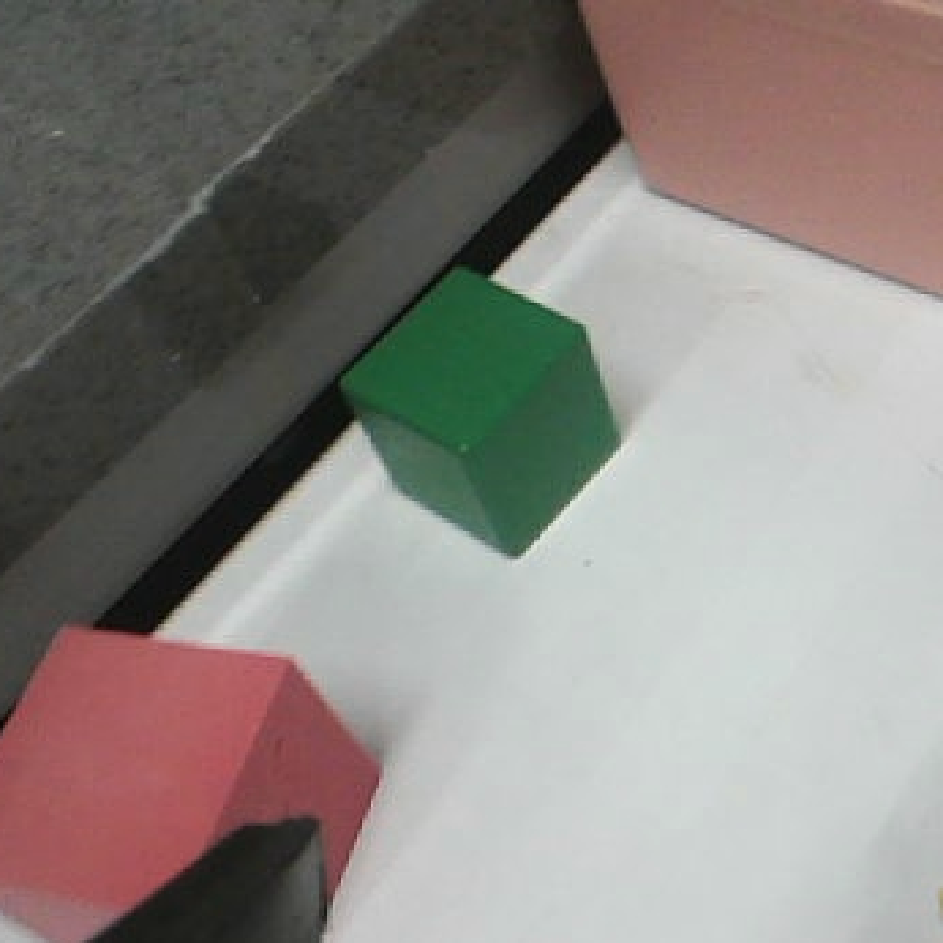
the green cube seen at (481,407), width ~62 mm.
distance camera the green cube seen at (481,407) ~323 mm.
